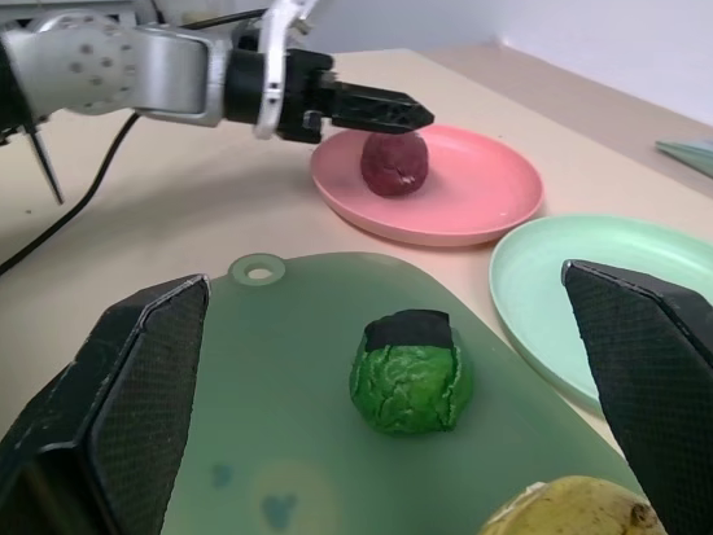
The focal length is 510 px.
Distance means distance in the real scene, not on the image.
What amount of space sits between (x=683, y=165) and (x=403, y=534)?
1.628 ft

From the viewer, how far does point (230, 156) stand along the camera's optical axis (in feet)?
1.534

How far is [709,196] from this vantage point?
479 millimetres

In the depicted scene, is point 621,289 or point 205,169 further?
point 205,169

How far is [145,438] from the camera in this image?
69mm

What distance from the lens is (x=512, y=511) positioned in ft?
0.560

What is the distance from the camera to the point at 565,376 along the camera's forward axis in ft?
0.937

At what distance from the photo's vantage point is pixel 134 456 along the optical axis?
0.214 ft

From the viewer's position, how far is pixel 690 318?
0.072 metres

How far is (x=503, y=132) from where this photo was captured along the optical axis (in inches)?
22.30

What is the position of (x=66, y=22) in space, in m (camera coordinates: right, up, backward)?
(-0.162, 0.138, -0.277)

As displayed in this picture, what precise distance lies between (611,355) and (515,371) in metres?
0.209

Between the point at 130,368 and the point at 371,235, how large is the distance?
0.324 m

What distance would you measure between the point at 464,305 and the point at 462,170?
186 mm

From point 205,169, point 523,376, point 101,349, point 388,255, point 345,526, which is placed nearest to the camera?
point 101,349

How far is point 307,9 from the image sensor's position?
1.101 ft

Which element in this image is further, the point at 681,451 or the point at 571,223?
the point at 571,223

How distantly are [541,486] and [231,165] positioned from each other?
36.8cm

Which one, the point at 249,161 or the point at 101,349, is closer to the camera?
the point at 101,349

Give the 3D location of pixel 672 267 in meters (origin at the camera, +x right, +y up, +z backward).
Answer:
(0.220, 0.000, -0.364)

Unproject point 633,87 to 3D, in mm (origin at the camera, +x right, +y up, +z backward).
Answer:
(373, 243, -697)

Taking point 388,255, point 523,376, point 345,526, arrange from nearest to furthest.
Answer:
point 345,526 < point 523,376 < point 388,255

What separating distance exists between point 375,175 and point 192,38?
0.554 feet
